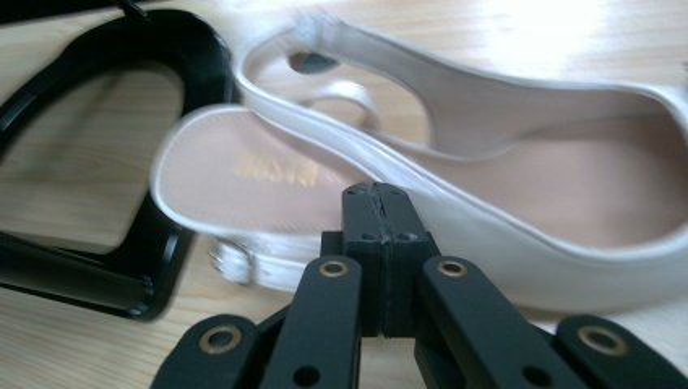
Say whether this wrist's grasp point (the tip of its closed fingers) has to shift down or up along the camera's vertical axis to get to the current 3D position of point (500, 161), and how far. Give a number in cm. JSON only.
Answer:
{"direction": "up", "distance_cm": 2.1}

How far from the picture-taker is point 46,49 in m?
0.374

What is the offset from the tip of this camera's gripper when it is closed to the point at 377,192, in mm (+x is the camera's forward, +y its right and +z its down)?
(5, 3, -7)

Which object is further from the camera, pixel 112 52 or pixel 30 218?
pixel 112 52

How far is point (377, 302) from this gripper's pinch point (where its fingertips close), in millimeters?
37

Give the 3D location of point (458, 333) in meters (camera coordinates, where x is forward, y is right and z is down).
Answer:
(0.056, 0.018, 0.022)

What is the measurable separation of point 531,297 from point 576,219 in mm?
50

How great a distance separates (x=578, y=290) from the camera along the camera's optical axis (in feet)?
0.340

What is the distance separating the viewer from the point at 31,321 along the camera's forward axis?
0.673 feet

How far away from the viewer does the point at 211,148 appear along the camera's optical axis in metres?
0.132

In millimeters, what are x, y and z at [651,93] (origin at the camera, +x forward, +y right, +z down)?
(124, 110, -36)

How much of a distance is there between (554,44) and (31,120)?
0.406 meters

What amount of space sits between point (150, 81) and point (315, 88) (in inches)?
6.10

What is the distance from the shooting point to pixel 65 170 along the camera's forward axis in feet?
0.863

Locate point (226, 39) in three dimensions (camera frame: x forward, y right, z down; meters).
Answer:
(0.276, -0.092, -0.122)

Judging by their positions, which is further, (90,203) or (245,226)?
(90,203)

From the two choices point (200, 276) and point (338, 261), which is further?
point (200, 276)

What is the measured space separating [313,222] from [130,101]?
0.239 metres

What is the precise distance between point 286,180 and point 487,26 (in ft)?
0.505

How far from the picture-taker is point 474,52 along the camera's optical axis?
19.6 centimetres

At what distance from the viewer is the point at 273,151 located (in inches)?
5.67

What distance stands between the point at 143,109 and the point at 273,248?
0.215 metres

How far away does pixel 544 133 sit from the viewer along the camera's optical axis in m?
0.154

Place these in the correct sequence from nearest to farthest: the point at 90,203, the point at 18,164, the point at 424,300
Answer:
the point at 424,300 < the point at 90,203 < the point at 18,164

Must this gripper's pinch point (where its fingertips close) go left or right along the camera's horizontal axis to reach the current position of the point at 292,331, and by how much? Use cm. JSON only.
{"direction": "left", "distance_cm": 1.7}

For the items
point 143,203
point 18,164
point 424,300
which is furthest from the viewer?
point 18,164

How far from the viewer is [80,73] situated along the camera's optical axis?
0.312 metres
